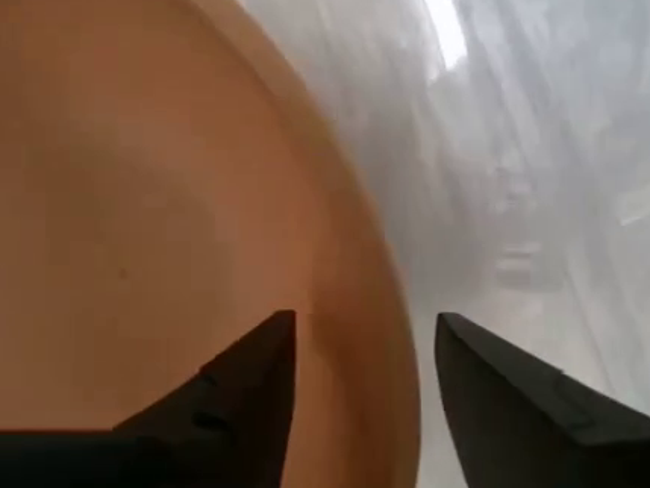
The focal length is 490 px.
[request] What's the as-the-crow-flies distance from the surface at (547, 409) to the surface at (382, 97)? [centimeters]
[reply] 9.0 cm
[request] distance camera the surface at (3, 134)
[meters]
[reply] 0.122 m
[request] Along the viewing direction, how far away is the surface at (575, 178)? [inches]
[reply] 5.0 in
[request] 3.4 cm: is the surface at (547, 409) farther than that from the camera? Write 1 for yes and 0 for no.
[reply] 1
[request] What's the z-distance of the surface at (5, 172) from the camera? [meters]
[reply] 0.124 m
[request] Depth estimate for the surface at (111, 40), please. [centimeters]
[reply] 11.6 cm
